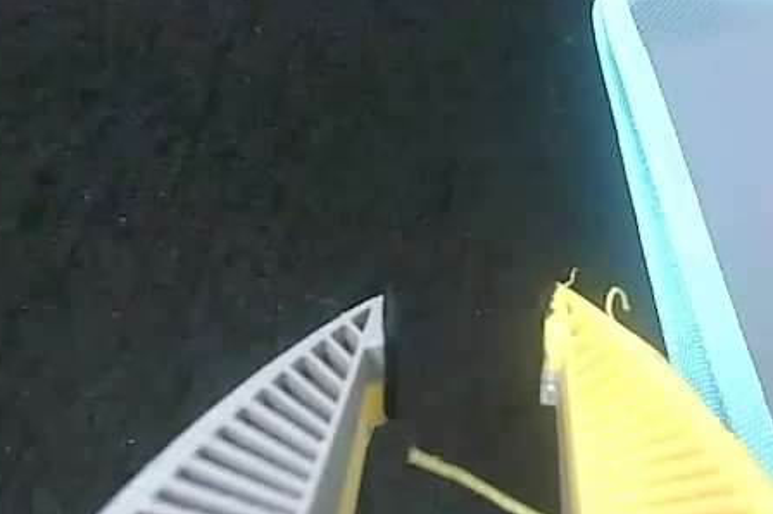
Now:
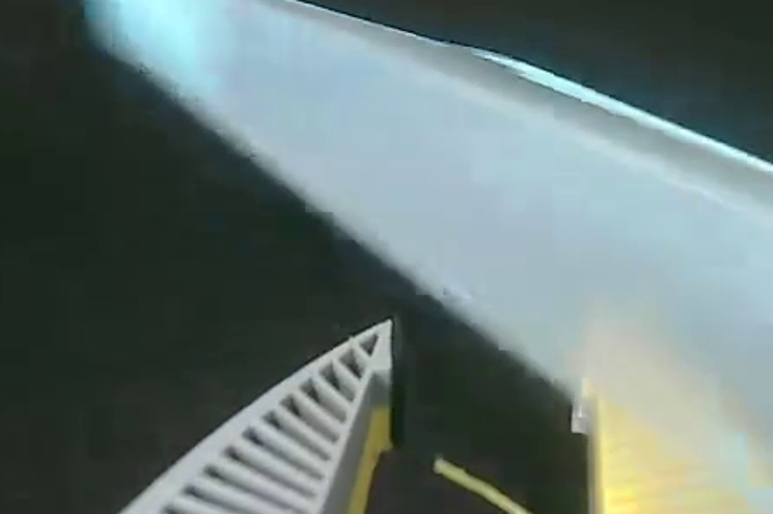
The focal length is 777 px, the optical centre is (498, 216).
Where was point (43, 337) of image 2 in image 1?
[166, 255]
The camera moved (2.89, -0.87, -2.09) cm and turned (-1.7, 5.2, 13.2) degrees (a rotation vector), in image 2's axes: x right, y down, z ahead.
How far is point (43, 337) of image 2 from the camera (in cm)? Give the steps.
In image 1: (166, 255)
Lens distortion: small
Corrected for the turn = (166, 255) rotated by (1.7, -5.2, -13.2) degrees = (97, 319)
Disparity in x = 97 − 43 = 54 px
Pixels from centre = 97 − 498 = -401 px
Depth = (focal length × move right − pixels from centre × move ahead) / disparity = (777 × 2.89 − (-401) × (-2.09)) / 54 = (2245.53 − 838.09) / 54 = 1407.44 / 54 = 26.1 cm
